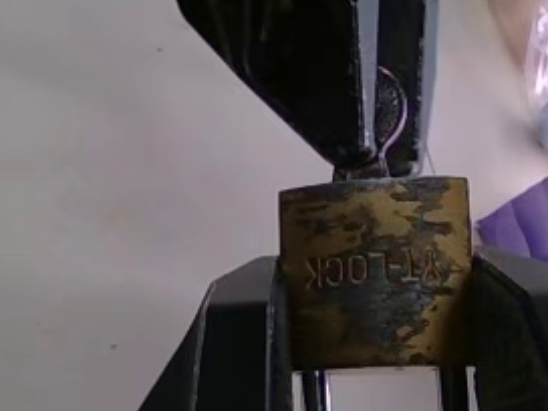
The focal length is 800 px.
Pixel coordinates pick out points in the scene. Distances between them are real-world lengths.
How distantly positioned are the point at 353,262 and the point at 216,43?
3.8 cm

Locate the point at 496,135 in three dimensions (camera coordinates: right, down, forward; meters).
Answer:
(0.118, -0.037, 0.424)

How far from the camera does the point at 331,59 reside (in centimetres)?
10.4

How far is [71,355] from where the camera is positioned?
0.210 meters

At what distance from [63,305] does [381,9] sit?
0.136 meters

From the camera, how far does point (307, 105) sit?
0.347ft

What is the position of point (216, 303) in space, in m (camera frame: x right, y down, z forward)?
(-0.006, 0.011, 0.087)

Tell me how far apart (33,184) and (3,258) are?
0.028 metres

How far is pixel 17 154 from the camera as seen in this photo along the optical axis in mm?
236

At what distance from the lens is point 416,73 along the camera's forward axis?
116 mm

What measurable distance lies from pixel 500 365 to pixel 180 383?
34 millimetres

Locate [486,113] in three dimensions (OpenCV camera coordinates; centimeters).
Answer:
(11.4, -4.9, 43.0)

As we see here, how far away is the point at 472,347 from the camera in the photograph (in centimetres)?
9.4

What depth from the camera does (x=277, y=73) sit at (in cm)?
10.8

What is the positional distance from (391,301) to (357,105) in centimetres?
2.6

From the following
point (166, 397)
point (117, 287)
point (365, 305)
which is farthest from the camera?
point (117, 287)

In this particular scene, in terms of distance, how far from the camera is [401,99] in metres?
0.110

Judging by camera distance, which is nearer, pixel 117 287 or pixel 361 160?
pixel 361 160

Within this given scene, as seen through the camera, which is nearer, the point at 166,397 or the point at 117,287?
the point at 166,397

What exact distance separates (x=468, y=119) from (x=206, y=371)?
1.187 ft

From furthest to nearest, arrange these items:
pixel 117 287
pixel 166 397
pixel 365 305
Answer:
1. pixel 117 287
2. pixel 365 305
3. pixel 166 397

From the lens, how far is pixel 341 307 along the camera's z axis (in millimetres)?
96
